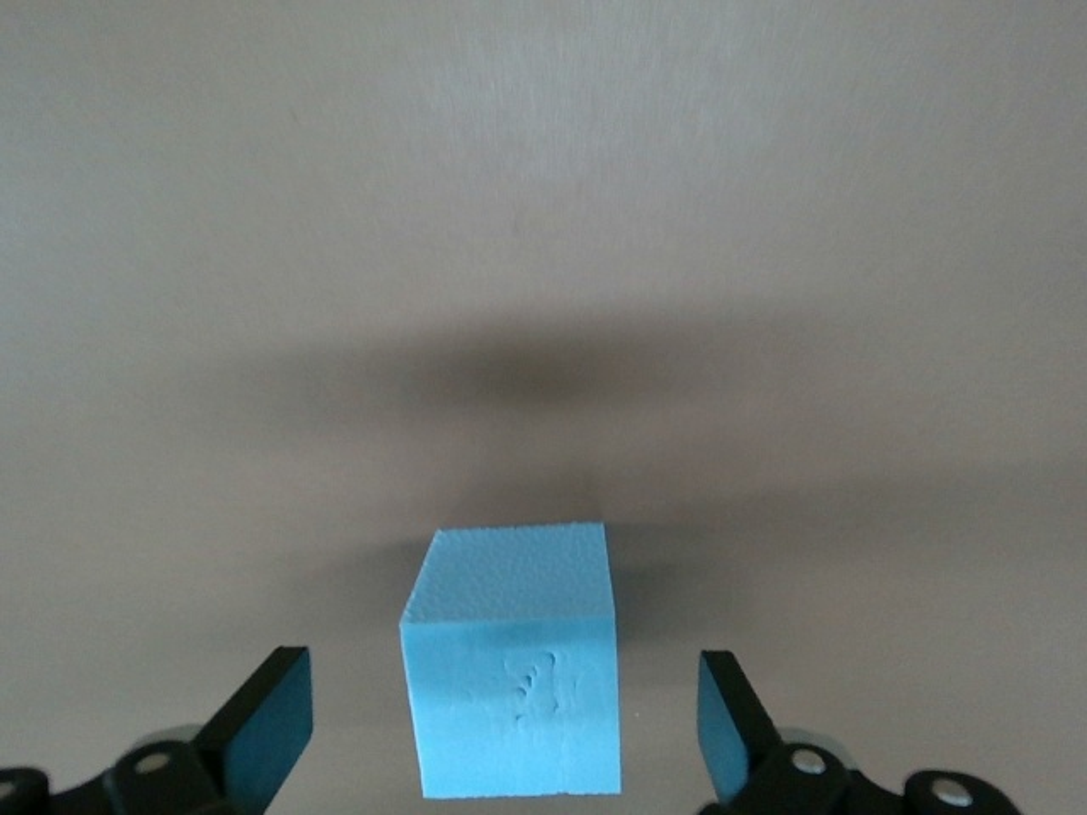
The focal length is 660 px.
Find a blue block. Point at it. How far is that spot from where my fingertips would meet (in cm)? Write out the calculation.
Where the fingertips would meet: at (507, 663), depth ≈ 16.4 cm
Blue block: at (506, 623), depth ≈ 15.8 cm
Ahead = object depth − fingertip depth = 15.8 − 16.4 = -0.6 cm
Right of the fingertips ≈ 0.0 cm
Down from the fingertips ≈ -1.2 cm
Distance = √(ahead² + right² + down²) = √((-0.6)² + 0.0² + (-1.2)²) = 1.3 cm
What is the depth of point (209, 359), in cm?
20.4
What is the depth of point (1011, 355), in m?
0.198
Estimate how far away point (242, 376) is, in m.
0.206
